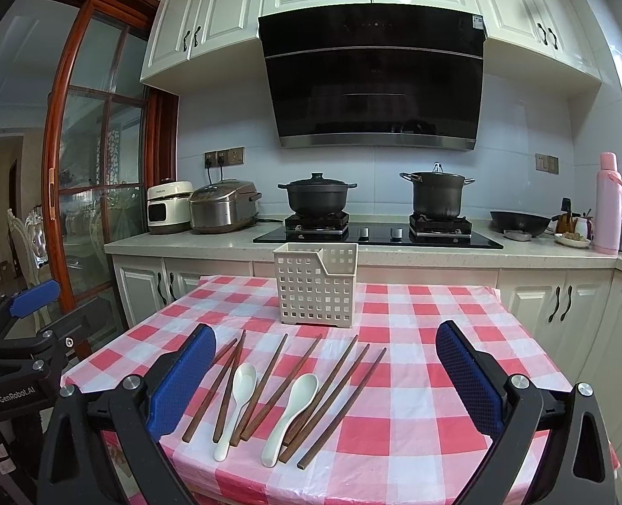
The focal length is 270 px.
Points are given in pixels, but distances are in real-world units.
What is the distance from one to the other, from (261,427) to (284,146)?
1176 millimetres

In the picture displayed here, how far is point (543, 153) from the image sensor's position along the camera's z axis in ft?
3.103

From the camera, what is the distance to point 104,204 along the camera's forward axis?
1.090 metres

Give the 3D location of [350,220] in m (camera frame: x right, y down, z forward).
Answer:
(0.187, -0.151, 1.243)

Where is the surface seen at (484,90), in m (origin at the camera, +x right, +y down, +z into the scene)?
(0.869, -0.831, 0.963)

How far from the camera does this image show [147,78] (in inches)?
39.17

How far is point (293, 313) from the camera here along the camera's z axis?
0.511 m

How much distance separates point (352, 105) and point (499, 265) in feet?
2.758

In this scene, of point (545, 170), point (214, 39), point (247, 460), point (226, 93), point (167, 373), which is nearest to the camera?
point (167, 373)

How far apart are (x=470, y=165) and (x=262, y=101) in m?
1.116

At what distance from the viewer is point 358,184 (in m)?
1.242

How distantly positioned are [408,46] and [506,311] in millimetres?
982

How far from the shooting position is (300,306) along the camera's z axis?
1.648 feet

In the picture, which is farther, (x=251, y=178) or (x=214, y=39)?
(x=251, y=178)

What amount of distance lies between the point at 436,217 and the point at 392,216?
0.375 metres

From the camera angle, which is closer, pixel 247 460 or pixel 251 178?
pixel 247 460

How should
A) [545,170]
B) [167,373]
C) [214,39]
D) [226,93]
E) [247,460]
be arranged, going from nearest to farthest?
[167,373], [247,460], [214,39], [545,170], [226,93]

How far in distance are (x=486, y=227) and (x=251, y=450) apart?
1.310 metres

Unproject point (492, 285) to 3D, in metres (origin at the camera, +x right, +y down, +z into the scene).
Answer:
(0.526, 0.099, 0.646)

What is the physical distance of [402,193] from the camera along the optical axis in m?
1.203

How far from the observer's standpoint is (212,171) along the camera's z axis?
1402 millimetres

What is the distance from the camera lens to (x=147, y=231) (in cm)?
138.2

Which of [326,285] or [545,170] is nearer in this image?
[326,285]
